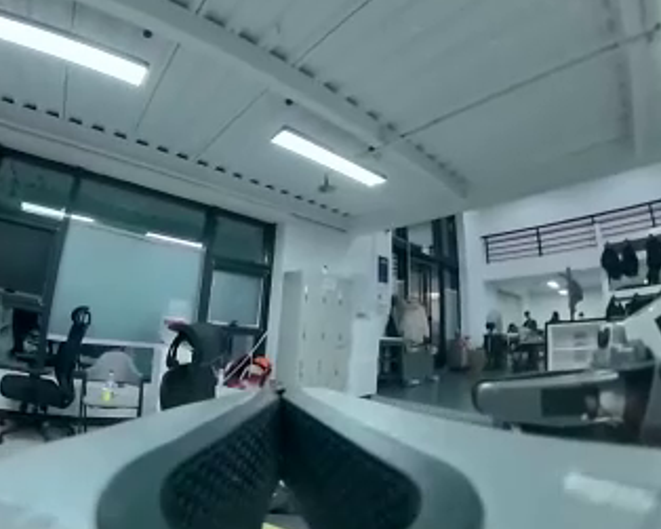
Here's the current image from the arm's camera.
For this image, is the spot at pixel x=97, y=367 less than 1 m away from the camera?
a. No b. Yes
a.

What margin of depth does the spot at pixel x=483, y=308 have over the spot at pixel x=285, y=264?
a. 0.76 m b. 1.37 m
b.

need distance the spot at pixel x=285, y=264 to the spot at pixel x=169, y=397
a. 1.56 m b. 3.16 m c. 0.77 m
b.

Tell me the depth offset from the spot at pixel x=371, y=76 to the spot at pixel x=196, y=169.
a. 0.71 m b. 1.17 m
b.

